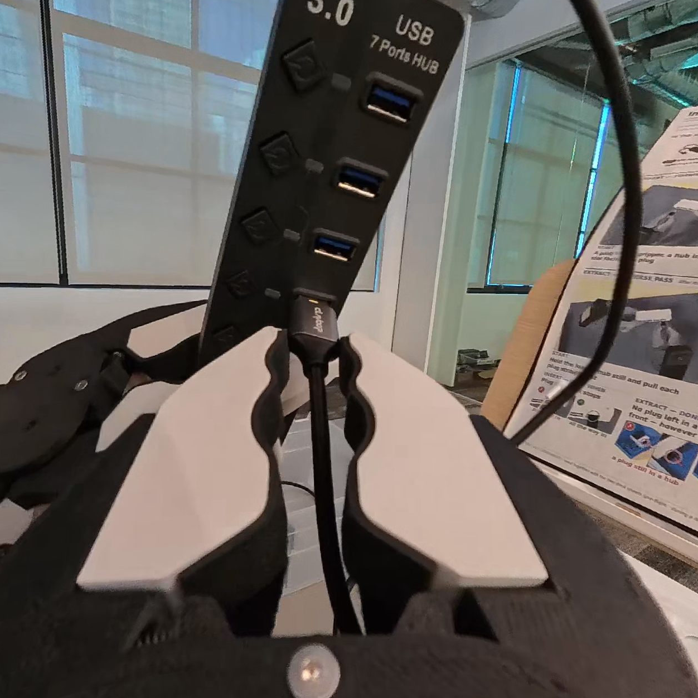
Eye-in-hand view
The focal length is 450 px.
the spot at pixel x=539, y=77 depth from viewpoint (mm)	4411
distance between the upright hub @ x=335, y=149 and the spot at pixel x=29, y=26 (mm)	3018
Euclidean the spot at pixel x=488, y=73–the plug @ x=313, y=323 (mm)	3979
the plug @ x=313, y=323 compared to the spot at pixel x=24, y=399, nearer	plug @ x=313, y=323
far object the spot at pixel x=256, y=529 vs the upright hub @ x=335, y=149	upright hub @ x=335, y=149
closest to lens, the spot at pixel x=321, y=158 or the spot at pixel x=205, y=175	spot at pixel x=321, y=158
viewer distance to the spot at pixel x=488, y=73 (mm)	3422
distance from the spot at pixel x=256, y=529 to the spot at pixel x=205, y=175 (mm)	3128
